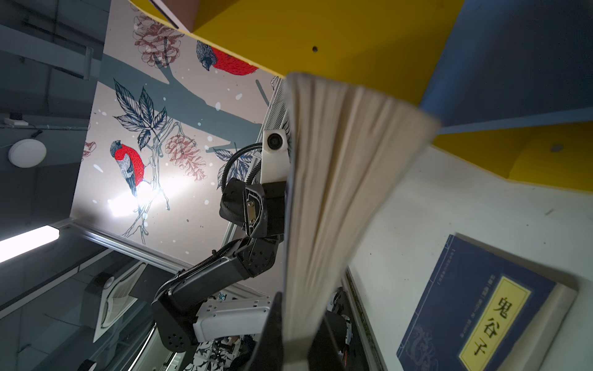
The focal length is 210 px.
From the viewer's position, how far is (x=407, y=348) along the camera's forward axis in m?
0.297

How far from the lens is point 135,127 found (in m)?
0.709

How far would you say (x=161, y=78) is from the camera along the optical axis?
67.8 cm

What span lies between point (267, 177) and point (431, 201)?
0.950ft

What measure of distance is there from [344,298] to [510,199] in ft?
1.311

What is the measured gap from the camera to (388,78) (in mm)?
228

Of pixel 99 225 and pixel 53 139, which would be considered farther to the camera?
pixel 53 139

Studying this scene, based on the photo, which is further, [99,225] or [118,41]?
[99,225]

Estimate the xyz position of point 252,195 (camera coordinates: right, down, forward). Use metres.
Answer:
(-0.056, 0.016, 0.271)

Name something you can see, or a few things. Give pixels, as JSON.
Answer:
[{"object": "pages", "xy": [337, 180]}]

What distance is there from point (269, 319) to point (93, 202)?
0.999 meters

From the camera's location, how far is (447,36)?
0.724 ft

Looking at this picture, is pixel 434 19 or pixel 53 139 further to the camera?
pixel 53 139

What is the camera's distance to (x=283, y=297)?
0.077 metres

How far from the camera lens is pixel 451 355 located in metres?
0.230

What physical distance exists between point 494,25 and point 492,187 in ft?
0.631

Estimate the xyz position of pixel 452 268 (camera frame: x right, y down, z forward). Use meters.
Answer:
(0.207, 0.106, 0.274)

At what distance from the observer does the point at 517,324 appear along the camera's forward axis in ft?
0.599
